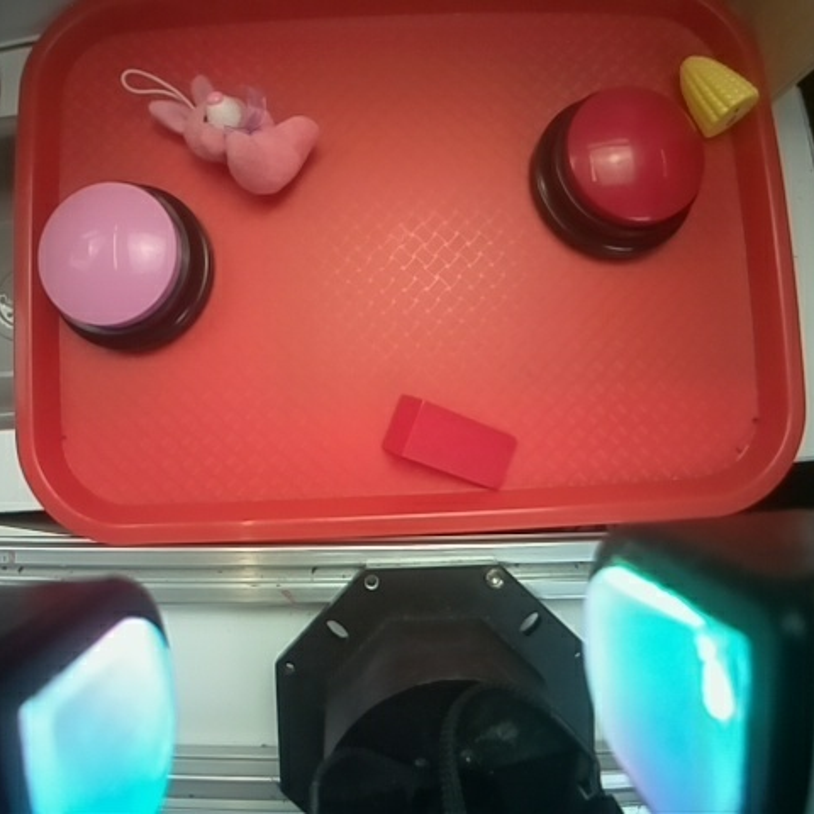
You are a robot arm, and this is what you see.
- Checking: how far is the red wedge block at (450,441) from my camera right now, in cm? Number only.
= 28.4
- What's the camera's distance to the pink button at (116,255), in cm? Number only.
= 26.1
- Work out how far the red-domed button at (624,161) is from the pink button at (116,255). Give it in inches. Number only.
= 9.9
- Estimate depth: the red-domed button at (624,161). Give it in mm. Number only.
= 268
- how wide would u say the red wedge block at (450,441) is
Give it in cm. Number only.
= 3.1
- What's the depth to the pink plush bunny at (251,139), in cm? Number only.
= 26.6
